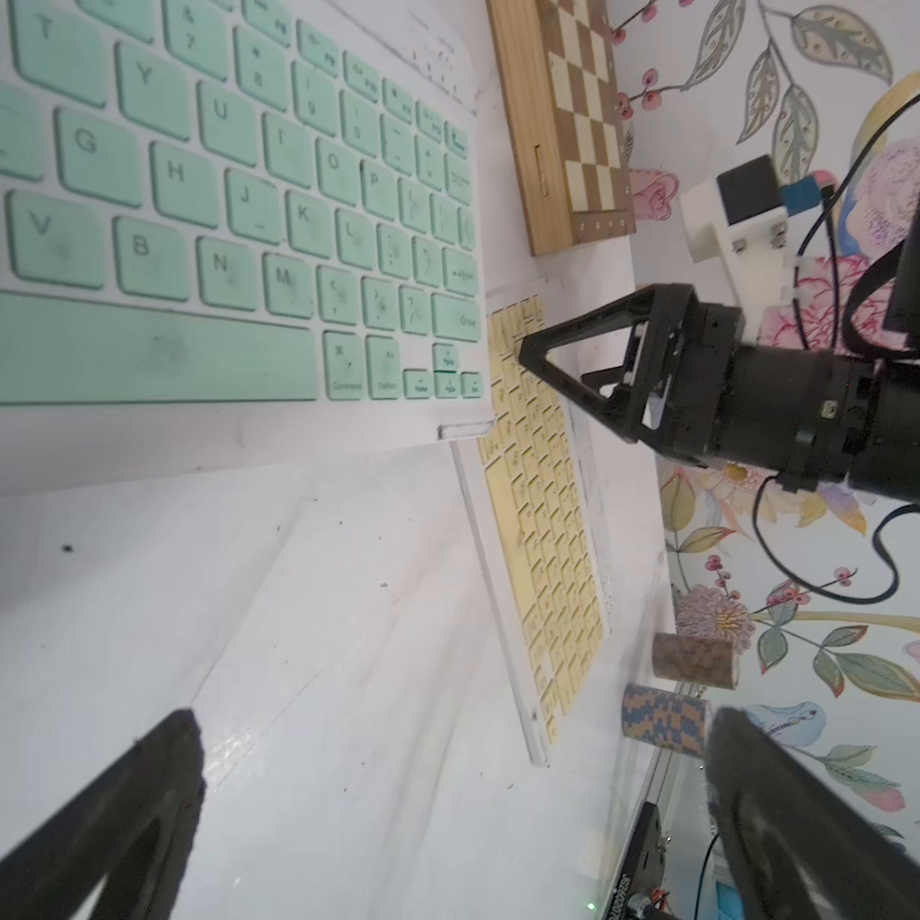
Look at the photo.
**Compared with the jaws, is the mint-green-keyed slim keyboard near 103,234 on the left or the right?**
left

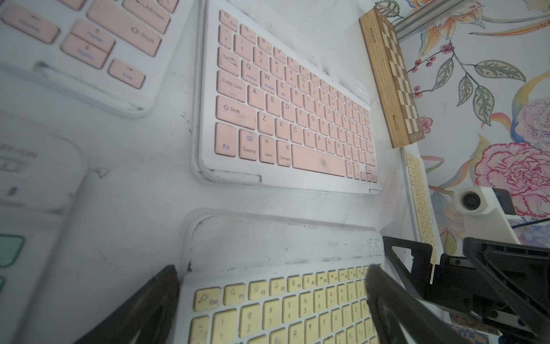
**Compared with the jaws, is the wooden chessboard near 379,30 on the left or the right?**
right

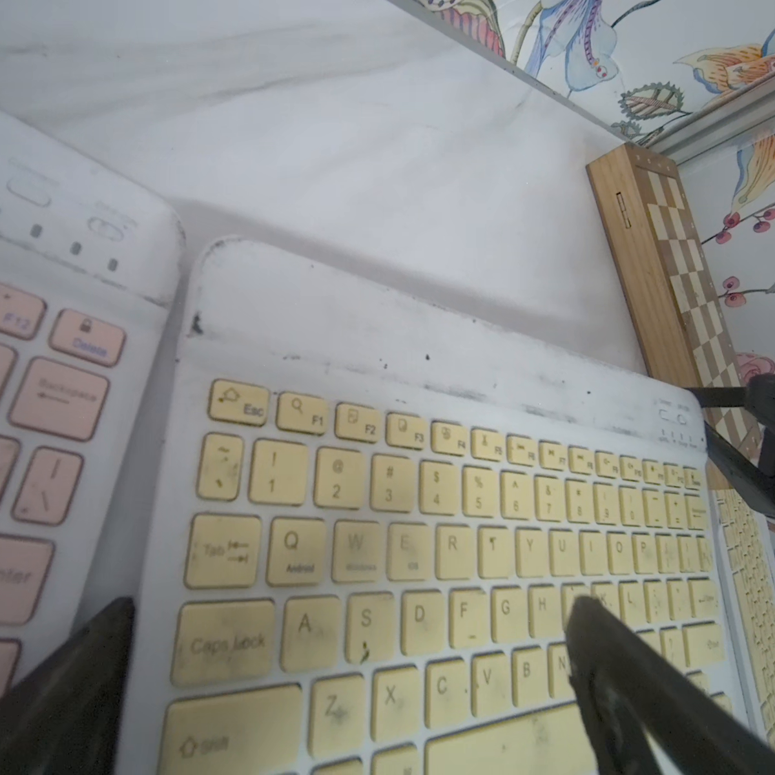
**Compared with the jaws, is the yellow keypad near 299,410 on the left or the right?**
left

